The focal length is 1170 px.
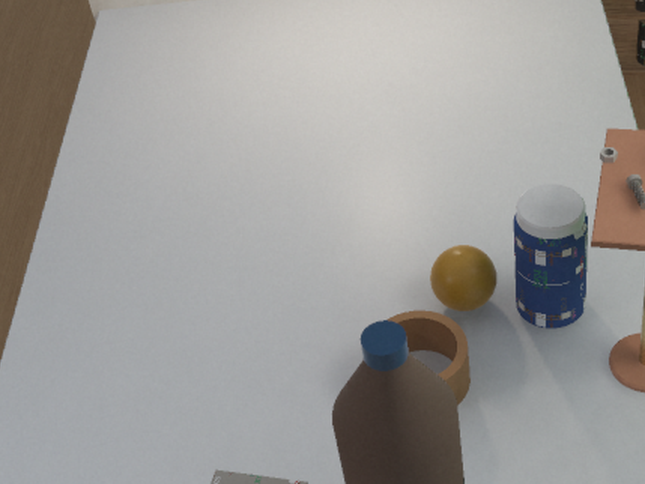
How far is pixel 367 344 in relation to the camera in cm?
75.6

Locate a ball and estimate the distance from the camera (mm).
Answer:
(463, 278), 1137 mm

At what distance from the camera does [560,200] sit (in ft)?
3.541

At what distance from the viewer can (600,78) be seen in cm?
142.6

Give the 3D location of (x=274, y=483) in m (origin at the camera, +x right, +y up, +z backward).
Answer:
(-0.040, -0.203, -0.984)

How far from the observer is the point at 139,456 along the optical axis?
1.108 meters

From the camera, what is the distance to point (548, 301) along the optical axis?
1.117 m

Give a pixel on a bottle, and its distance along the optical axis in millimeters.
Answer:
(403, 472), 788 millimeters

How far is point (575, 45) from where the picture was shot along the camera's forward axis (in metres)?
1.482

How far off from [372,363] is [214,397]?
0.420 metres

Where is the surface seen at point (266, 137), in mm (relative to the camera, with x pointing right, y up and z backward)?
(-68, 128, -1432)

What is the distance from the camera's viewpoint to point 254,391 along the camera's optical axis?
45.10 inches

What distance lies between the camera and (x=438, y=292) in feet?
3.792
